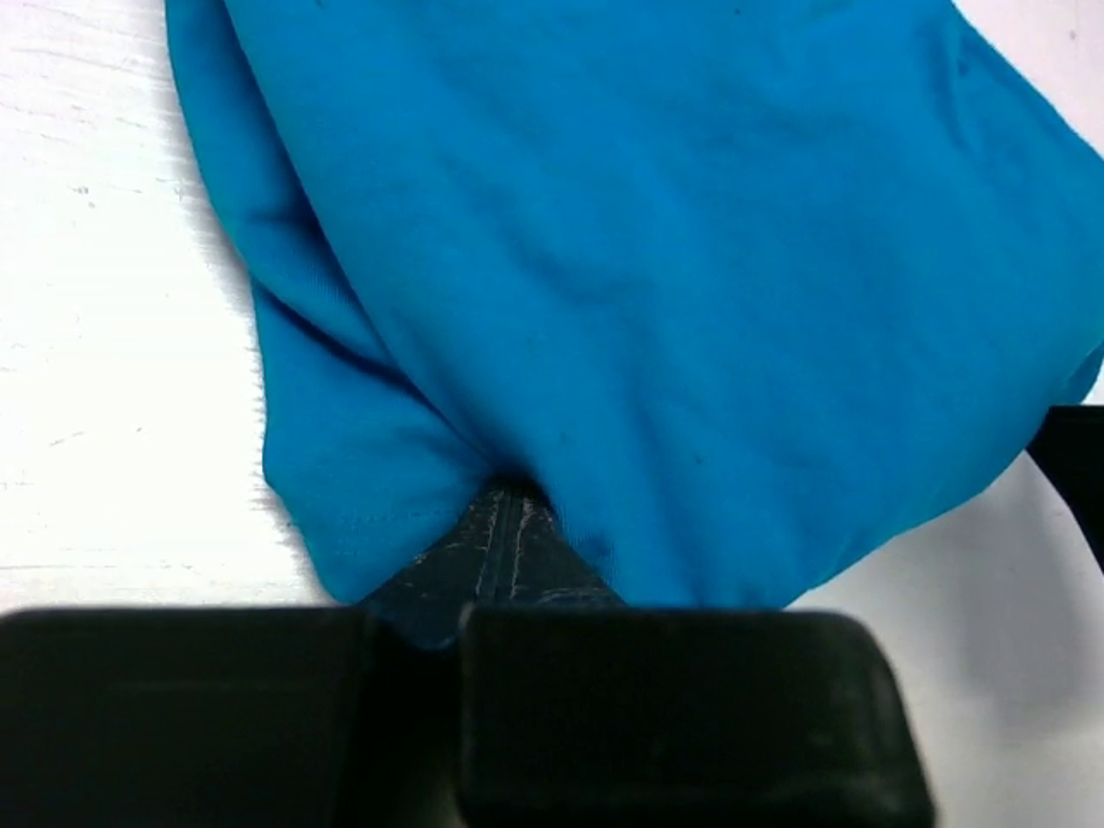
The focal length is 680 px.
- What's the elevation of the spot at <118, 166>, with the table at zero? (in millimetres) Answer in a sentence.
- Relative to the table, the height of the spot at <118, 166> is 0 mm.
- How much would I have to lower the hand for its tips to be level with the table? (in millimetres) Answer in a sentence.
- The tool tip's height over the table is 16 mm.
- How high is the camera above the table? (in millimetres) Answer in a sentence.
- The camera is 158 mm above the table.
